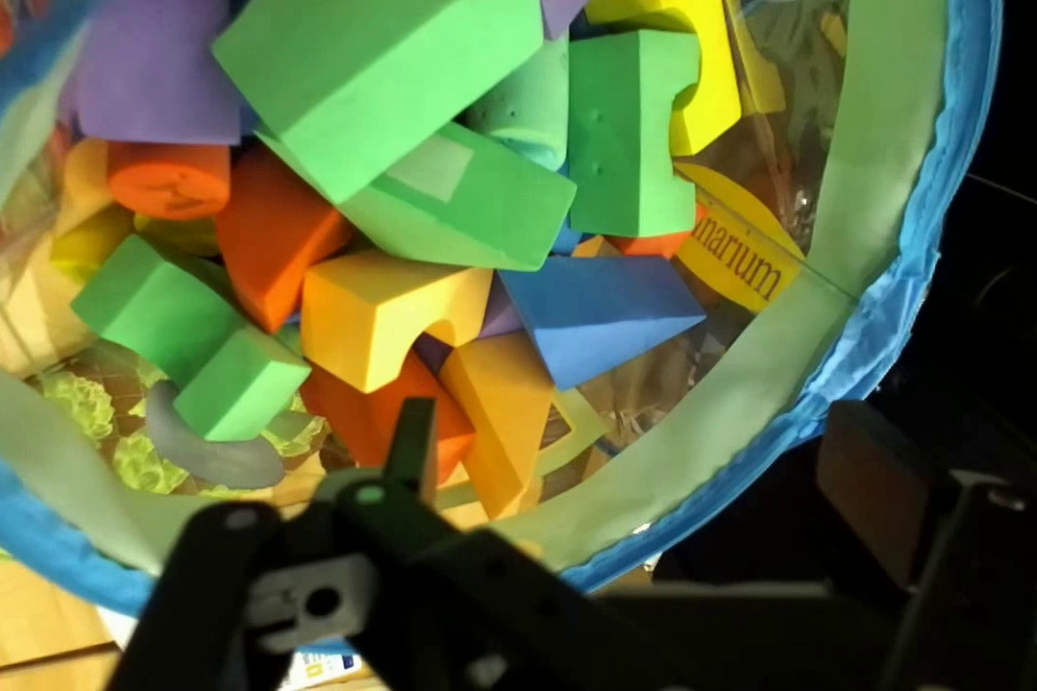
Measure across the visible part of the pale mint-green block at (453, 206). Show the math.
Physical size ≈ 5.2 cm
Edges: (429, 262), (485, 137)
Apparent size = √((485 - 429)² + (262 - 137)²) = 137 px
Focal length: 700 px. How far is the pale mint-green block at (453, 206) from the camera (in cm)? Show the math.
Distance from the camera = focal length · physical size / apparent size = 700 · 5.2 / 137 = 26.6 cm
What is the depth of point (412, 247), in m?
0.272
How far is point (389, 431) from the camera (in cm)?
31.7
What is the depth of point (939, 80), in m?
0.221
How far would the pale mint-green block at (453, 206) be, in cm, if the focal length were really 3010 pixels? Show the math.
Distance from the camera = focal length · physical size / apparent size = 3010 · 5.2 / 137 = 114.2 cm
